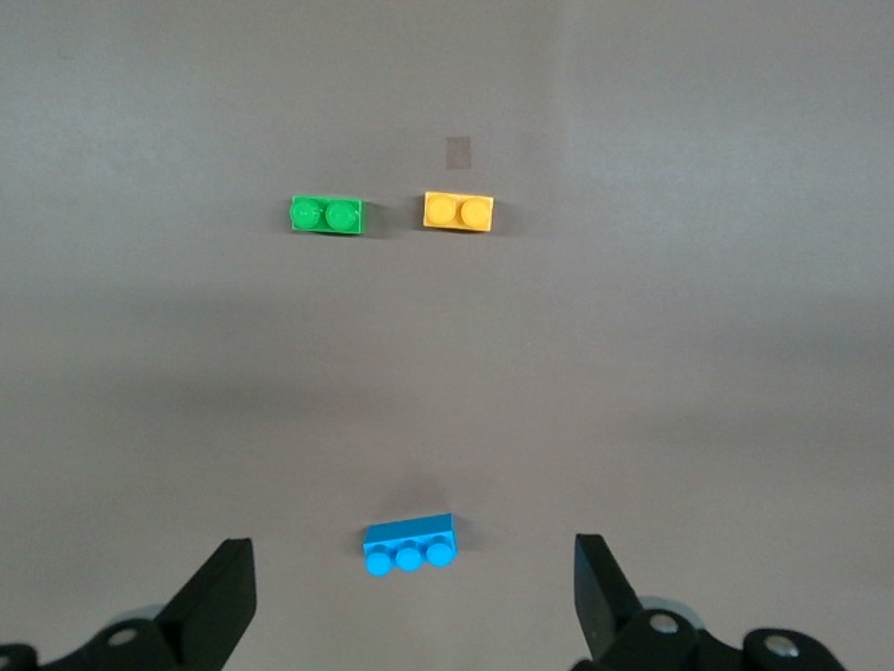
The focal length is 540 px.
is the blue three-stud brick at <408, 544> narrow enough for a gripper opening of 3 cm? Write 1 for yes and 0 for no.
0
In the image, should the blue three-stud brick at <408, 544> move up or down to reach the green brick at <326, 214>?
Up.
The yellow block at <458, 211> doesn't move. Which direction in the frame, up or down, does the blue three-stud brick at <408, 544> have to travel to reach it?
Up.
